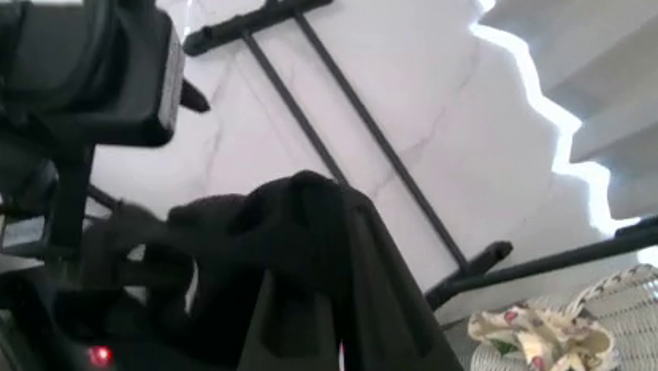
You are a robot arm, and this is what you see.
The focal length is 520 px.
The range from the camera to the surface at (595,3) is 49.1 in.
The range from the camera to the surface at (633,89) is 49.4 in.
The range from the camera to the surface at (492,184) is 49.9 in.
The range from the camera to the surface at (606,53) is 49.3 in.
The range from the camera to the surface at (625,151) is 50.9 in.
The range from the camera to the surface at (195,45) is 41.7 in.
